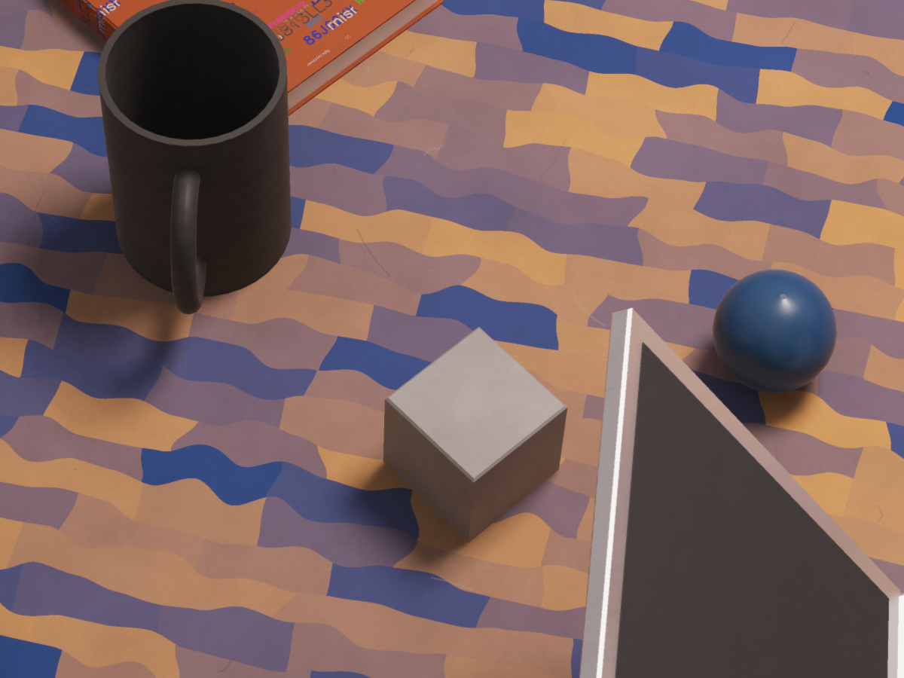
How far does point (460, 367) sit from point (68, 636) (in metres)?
0.184

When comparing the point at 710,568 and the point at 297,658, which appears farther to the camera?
the point at 297,658

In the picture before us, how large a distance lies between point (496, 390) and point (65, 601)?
0.186 meters

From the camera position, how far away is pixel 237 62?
1088mm

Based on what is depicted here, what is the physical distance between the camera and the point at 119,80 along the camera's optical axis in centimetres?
107.1

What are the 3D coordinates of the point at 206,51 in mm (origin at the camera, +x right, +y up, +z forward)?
(-100, 118, 1088)

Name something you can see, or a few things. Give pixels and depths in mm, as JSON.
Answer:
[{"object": "mug", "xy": [197, 181], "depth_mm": 1036}, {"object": "block", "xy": [473, 434], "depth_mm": 1022}]

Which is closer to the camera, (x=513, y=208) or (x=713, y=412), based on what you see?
(x=713, y=412)

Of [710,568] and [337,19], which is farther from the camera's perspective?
[337,19]

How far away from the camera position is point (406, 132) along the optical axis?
116.3cm

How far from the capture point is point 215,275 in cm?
110.0

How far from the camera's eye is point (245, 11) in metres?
1.061

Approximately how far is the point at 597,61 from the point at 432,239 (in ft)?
0.404

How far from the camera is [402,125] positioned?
1165 millimetres

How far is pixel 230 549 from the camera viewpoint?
104.8cm

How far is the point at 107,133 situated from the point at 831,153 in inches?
12.68

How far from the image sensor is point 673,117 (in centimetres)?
117.2

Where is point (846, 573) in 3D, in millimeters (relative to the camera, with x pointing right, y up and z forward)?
(147, -88, 994)
